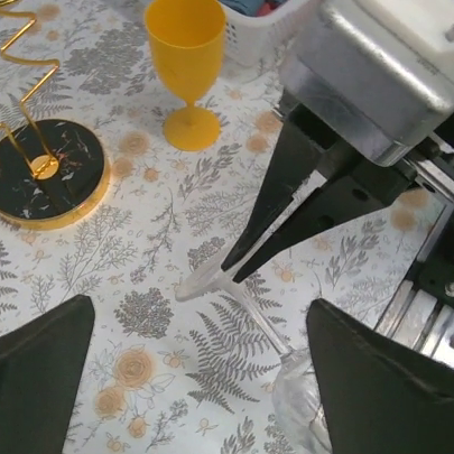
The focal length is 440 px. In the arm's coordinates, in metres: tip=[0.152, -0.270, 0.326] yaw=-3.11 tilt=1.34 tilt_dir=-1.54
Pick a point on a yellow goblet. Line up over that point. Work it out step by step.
Yellow goblet: pixel (184, 19)
Where the gripper would land: (194, 414)
Offset right in the picture ≈ -0.016 m
Offset up in the picture ≈ 0.383 m
Picture right, in the arm's axes = (cos(yaw), sin(yaw)) = (cos(-3.11), sin(-3.11)) = (-1.000, -0.032)
Picture up, in the arm's axes = (-sin(yaw), cos(yaw)) = (0.032, -1.000)
Move = offset right · picture right + offset up · picture up = -0.016 · (-1.000, -0.032) + 0.383 · (0.032, -1.000) = (0.028, -0.382) m
New position = tip + move = (0.152, -0.270) + (0.028, -0.382) = (0.180, -0.652) m
Length of the move = √(0.028² + (-0.382)²) = 0.383 m
Lined up already (within 0.02 m)? 0.383 ≥ 0.02, so no
